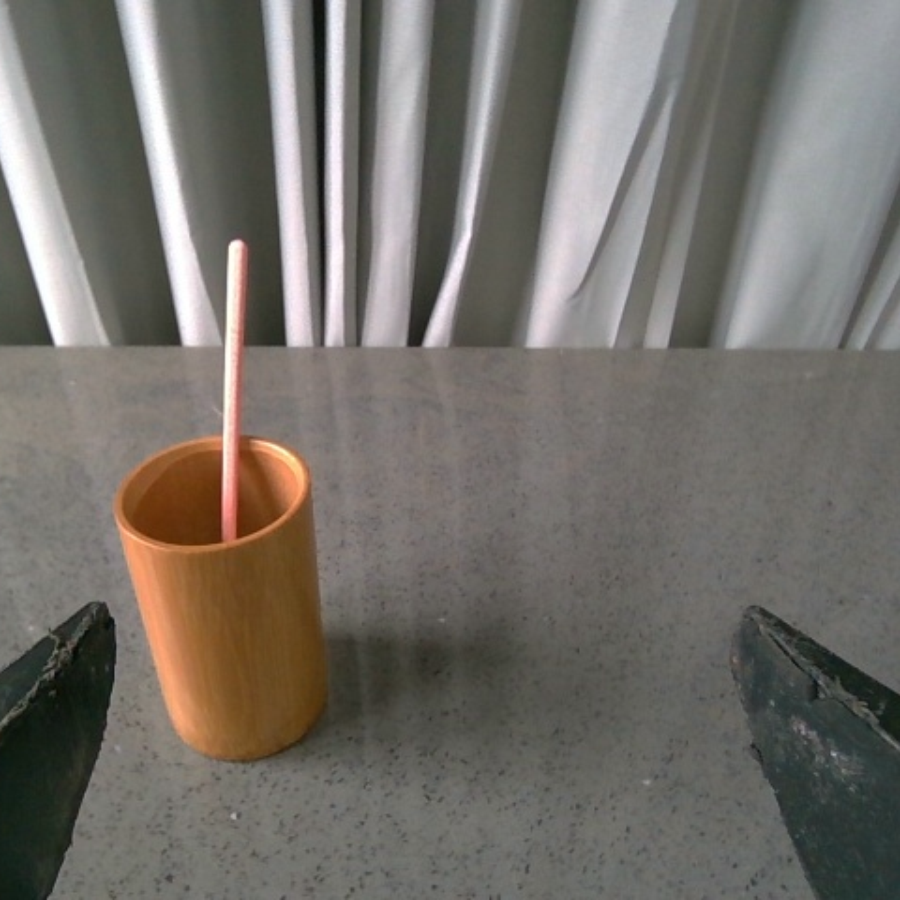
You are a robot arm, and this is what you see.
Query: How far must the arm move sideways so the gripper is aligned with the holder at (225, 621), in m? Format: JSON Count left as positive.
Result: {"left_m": 0.062}
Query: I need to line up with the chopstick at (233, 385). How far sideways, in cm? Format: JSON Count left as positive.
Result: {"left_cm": 6.6}
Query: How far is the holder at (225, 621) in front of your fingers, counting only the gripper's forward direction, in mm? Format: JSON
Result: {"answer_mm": 147}
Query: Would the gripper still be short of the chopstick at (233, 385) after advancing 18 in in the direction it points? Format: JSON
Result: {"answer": false}
